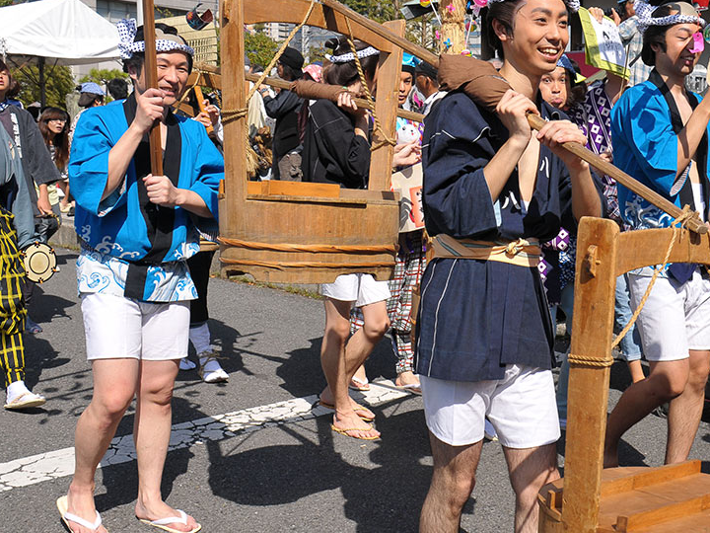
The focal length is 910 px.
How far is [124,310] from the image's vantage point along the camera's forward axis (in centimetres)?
359

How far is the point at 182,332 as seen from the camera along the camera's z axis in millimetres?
3759

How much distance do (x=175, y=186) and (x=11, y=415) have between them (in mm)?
2477

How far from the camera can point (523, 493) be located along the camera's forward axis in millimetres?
2748

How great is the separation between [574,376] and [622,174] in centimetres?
59

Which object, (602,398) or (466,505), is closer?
(602,398)

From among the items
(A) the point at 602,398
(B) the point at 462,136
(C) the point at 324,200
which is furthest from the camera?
(C) the point at 324,200

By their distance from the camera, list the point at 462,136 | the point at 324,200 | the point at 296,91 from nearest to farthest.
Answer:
the point at 462,136 → the point at 324,200 → the point at 296,91

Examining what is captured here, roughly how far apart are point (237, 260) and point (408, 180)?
2429 mm

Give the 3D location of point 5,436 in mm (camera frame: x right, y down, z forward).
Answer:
(-1899, 926, 5073)

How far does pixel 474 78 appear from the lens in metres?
2.52

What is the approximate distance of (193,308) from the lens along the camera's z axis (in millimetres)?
6462

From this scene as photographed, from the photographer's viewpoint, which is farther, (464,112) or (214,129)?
(214,129)

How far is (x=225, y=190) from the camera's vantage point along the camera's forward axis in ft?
10.2

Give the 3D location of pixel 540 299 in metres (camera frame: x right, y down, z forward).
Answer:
(0.57, 0.10, 2.75)

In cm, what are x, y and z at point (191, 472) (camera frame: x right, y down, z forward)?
(-78, 99, 443)

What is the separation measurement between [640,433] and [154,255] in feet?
9.26

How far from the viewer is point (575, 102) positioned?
519 centimetres

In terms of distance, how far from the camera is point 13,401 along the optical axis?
18.0ft

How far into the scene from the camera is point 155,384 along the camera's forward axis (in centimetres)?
372

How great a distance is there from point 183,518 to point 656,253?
8.05 feet

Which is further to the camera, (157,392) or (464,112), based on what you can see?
(157,392)

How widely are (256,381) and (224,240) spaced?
310 cm
